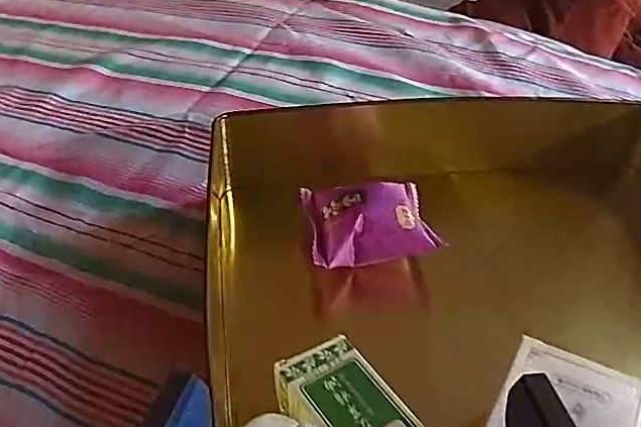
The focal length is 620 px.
I'm curious how wide the purple pouch is. Use centimetres.
5.4
Give me the range from the camera to the purple pouch. Use centimetres.
30.0
